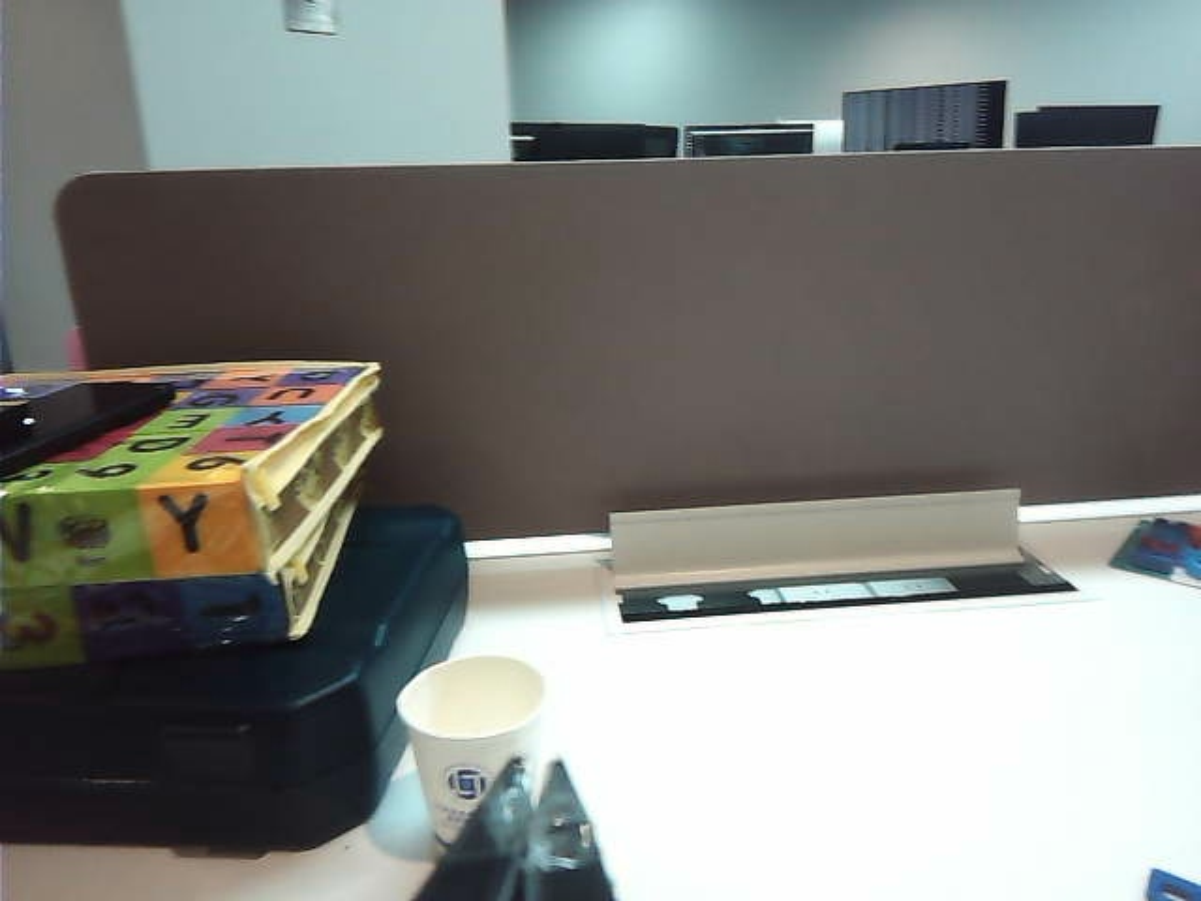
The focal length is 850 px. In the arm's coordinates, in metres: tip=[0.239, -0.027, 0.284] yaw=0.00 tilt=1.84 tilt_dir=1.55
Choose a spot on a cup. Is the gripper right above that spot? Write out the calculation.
Cup: pixel (471, 744)
Going straight down, the gripper lands: below the image
Offset right in the image ≈ -0.071 m
Offset up in the image ≈ 0.270 m
Image right, in the arm's axes = (cos(yaw), sin(yaw)) = (cos(0.00), sin(0.00)) = (1.000, 0.000)
Image up, in the arm's axes = (-sin(yaw), cos(yaw)) = (0.000, 1.000)
Move = offset right × image right + offset up × image up = -0.071 × (1.000, 0.000) + 0.270 × (0.000, 1.000) = (-0.071, 0.270) m
New position = tip + move = (0.239, -0.027) + (-0.071, 0.270) = (0.168, 0.243) m
Distance to move = √((-0.071)² + 0.270²) = 0.279 m
Lined up (within 0.02 m)? 0.279 ≥ 0.02, so no
